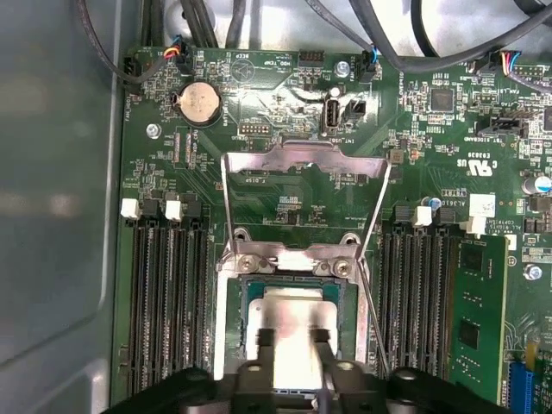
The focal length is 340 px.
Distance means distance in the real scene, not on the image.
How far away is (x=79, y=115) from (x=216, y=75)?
0.222 ft

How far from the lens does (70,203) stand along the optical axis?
0.138 m

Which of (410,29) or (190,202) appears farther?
(410,29)

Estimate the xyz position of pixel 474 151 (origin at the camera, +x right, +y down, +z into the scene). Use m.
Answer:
(0.102, -0.030, 0.173)

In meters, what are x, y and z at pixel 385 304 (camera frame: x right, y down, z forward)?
(0.055, 0.046, 0.170)

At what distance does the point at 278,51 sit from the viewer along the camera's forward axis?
174 mm

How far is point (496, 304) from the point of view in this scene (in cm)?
14.0

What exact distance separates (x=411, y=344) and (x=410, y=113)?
0.116 m

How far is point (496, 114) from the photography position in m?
0.173

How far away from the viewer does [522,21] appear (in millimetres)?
186

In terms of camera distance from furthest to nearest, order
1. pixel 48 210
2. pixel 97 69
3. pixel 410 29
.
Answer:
pixel 410 29 → pixel 97 69 → pixel 48 210

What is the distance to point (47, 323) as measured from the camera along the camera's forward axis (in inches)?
5.01

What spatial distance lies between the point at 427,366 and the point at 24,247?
18.1cm

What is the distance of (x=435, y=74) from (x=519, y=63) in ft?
0.149

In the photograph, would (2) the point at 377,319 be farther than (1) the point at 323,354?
Yes

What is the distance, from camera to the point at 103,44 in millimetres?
157

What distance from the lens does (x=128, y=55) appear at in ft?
0.553
